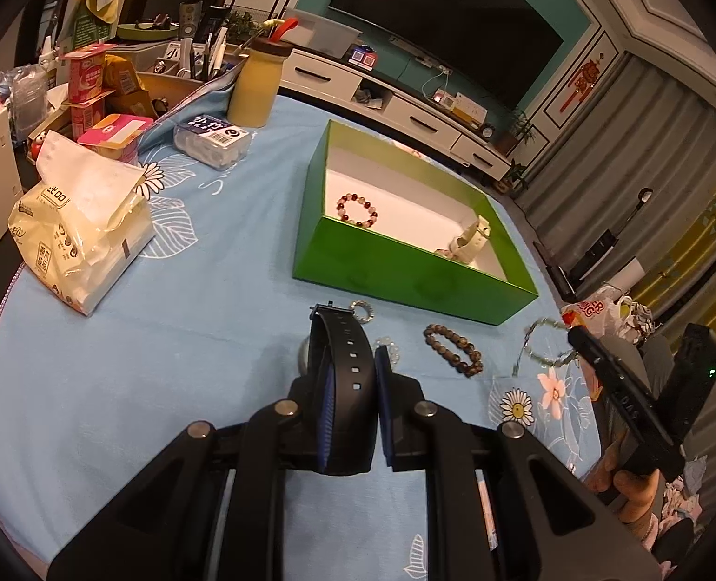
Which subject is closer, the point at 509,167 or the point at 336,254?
the point at 336,254

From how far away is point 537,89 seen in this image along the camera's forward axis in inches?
64.46

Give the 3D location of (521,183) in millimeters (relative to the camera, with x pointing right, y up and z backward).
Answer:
(1655, 1064, -2387)

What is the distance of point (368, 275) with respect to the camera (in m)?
0.245

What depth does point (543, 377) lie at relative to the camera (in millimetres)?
338

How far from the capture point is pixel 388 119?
168.6cm

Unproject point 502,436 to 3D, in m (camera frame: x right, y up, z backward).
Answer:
(0.039, -0.040, -0.063)

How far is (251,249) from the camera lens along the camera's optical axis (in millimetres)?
239

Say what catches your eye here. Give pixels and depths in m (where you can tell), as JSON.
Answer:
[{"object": "yellow jar", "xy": [257, 87], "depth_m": 0.309}, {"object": "black watch", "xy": [343, 358], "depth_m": 0.105}, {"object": "green box", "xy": [401, 265], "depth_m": 0.237}, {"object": "small ring", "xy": [362, 310]}, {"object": "brown bead bracelet", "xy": [452, 349]}, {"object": "tissue pack", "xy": [80, 233]}]

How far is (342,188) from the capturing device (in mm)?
357

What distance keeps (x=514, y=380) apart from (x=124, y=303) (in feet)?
1.333

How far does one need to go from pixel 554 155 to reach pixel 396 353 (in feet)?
9.837

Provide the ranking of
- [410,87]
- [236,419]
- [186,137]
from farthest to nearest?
[410,87] → [186,137] → [236,419]

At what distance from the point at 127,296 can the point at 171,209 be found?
0.096 m

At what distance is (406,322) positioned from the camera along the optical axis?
0.276 metres

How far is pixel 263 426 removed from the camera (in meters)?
0.069

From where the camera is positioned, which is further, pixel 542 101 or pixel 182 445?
pixel 542 101

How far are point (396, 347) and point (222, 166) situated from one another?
26.9cm
